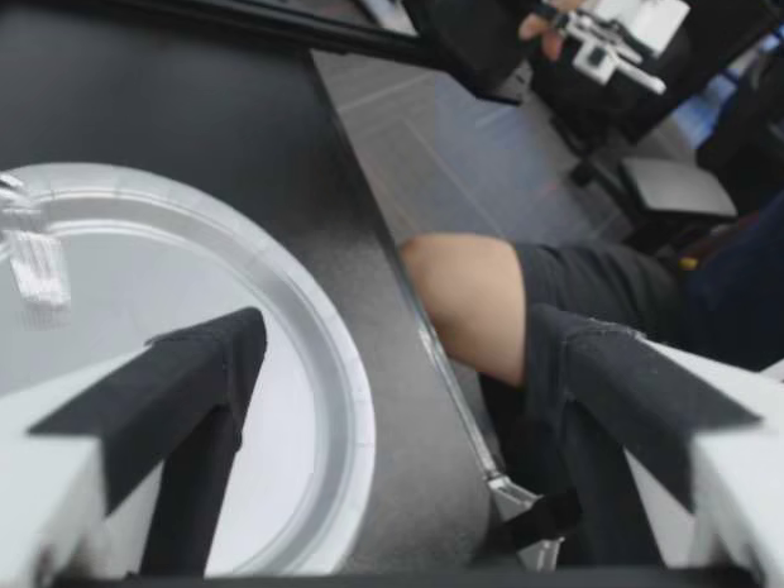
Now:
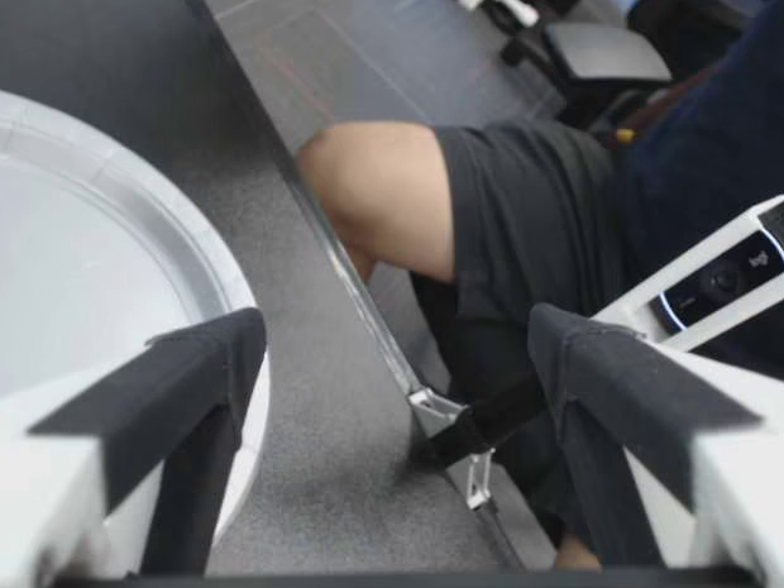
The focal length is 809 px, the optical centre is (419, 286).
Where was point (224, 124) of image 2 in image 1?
[349, 229]
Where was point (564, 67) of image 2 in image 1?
[638, 198]
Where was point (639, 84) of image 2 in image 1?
[706, 218]
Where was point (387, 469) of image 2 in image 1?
[467, 546]
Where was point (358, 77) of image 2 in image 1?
[436, 186]
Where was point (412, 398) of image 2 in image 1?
[491, 484]
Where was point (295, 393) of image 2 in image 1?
[393, 467]
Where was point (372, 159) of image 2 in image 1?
[459, 267]
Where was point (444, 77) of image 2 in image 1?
[516, 192]
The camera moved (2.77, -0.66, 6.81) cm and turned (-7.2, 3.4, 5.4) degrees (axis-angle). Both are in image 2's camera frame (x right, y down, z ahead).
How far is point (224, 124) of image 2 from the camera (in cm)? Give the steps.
In image 1: (349, 229)
Lens distortion: small
Corrected for the turn = (349, 229) rotated by (7.2, -3.4, -5.4) degrees = (289, 134)
Disparity in x = 289 - 224 = 65 px
Pixels from centre = 289 - 419 = -130 px
Depth = (focal length · move right - pixels from centre · move ahead) / disparity = (809 · 2.77 - (-130) · 6.81) / 65 = (2240.93 - (-885.3)) / 65 = 3126.23 / 65 = 48.1 cm
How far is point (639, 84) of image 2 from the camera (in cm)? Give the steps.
In image 1: (706, 218)
Lens distortion: small
Corrected for the turn = (706, 218) rotated by (7.2, -3.4, -5.4) degrees = (646, 92)
Disparity in y = 92 - 84 = 8 px, too small to triangulate
Depth by eye ≈ 93.8 cm
